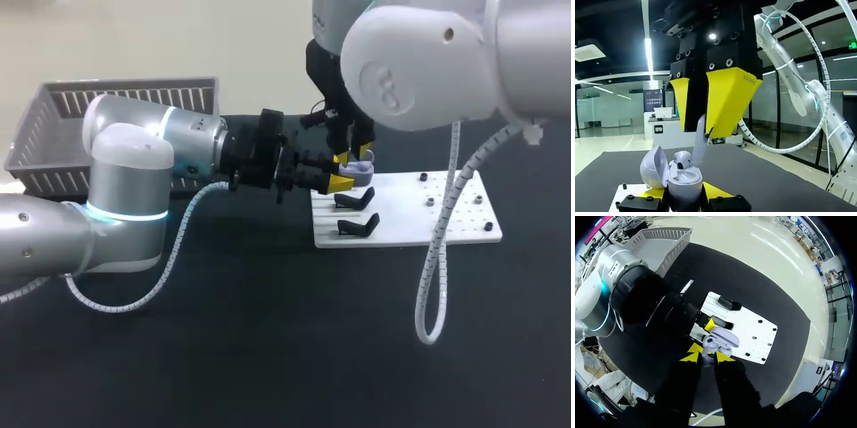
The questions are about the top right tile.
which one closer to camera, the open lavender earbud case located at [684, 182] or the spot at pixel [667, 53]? The open lavender earbud case located at [684, 182]
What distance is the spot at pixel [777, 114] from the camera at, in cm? 277.9 centimeters
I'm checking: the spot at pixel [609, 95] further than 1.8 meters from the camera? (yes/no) Yes
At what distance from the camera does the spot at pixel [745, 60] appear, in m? 0.070 meters
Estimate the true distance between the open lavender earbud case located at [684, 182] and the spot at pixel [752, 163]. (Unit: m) 0.464 meters
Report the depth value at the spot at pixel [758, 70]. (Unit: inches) 3.1 inches
